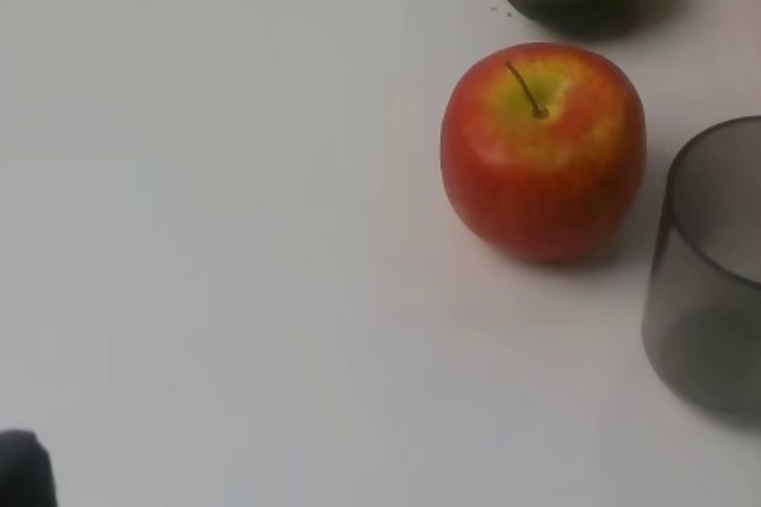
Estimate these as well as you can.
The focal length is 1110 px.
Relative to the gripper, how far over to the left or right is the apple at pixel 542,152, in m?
right: 0.055

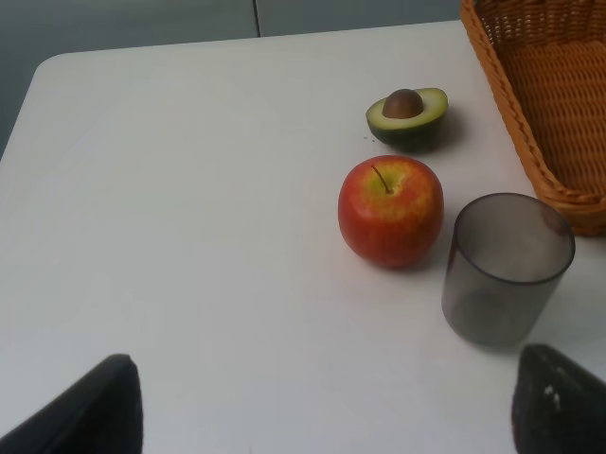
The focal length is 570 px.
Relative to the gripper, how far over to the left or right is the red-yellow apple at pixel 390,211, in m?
right: 0.055

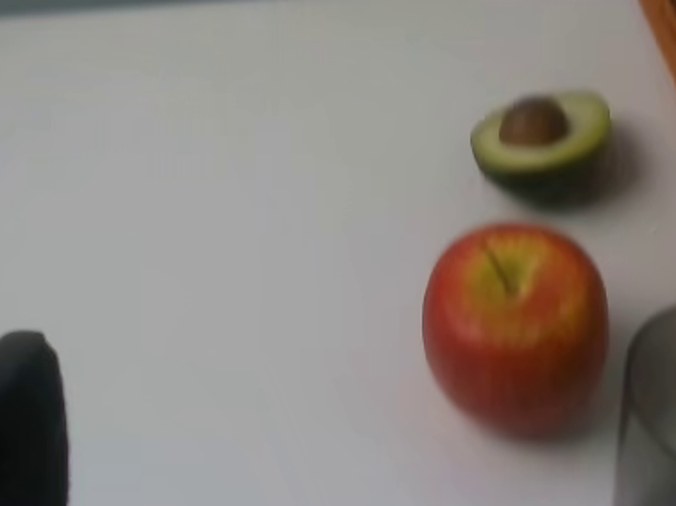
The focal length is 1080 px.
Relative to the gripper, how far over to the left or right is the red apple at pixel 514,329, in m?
right: 0.051

